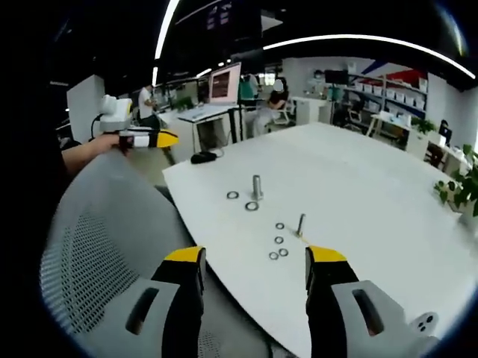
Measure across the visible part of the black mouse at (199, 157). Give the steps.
Actual span: about 11.1 cm
Edge pixels: (190, 159), (216, 155)
Span in pixels = sqrt((216 - 190)^2 + (159 - 155)^2) = 26 px
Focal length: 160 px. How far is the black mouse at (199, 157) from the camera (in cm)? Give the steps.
Distance from the camera = focal length * actual span / span in pixels = 160 * 11.1 / 26 = 68.3 cm
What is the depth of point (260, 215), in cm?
36.5
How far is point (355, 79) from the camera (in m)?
3.350
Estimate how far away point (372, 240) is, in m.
0.252
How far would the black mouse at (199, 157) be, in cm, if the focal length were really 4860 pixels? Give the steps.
Distance from the camera = focal length * actual span / span in pixels = 4860 * 11.1 / 26 = 2074.8 cm
